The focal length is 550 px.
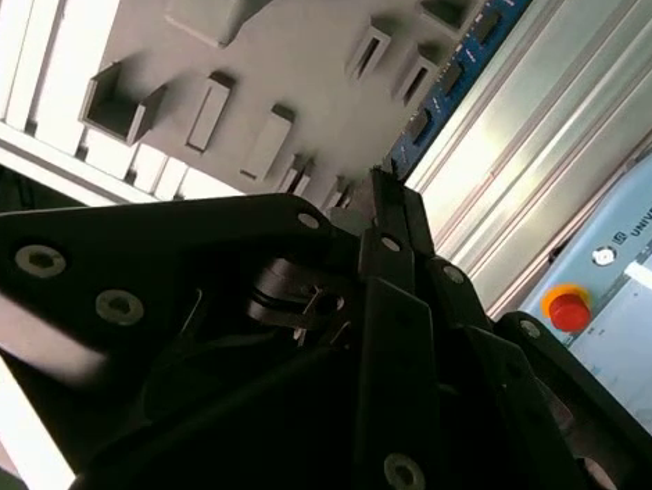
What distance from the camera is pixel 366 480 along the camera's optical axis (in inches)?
2.44

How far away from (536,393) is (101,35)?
38.5 centimetres

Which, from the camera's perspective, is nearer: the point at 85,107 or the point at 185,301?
the point at 185,301

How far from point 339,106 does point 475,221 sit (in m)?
0.142

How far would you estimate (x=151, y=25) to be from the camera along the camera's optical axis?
36.9 centimetres

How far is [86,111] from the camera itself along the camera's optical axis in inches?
14.37

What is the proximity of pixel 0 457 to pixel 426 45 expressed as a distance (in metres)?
0.341

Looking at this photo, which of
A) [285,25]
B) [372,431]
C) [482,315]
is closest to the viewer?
[372,431]

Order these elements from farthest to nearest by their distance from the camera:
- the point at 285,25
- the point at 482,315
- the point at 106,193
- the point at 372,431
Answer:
the point at 106,193 → the point at 285,25 → the point at 482,315 → the point at 372,431

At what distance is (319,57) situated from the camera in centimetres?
37.1

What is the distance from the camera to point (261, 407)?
7.2 cm

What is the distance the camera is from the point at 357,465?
63 millimetres

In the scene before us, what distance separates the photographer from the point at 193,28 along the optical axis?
9.18 inches

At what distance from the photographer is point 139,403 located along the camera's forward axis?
0.075m

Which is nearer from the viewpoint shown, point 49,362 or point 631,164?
point 49,362

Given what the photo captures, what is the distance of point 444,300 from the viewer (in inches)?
4.53

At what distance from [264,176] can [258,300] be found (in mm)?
310

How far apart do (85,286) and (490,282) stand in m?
0.424

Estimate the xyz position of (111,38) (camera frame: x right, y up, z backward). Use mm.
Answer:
(-145, 140, -376)

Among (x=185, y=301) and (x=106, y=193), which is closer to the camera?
(x=185, y=301)

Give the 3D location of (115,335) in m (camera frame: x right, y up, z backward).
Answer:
(-0.026, -0.011, -0.070)

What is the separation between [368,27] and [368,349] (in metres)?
0.295

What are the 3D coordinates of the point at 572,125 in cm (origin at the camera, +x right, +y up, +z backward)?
(17.7, 8.6, -38.5)
